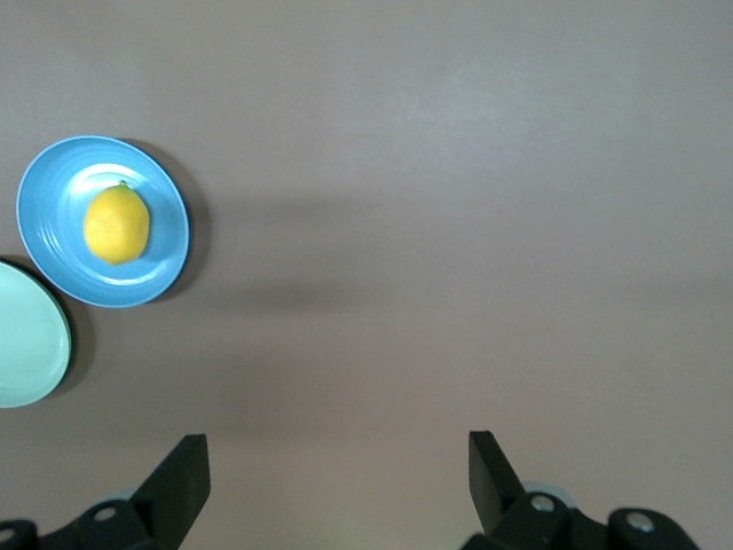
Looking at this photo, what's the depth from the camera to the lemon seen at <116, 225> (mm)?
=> Approximately 464mm.
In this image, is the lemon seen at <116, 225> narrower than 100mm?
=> Yes.
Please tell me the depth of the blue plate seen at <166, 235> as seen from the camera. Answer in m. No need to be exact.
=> Approximately 0.52m.
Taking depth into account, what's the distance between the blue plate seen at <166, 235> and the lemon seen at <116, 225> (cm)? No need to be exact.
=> Approximately 6cm.
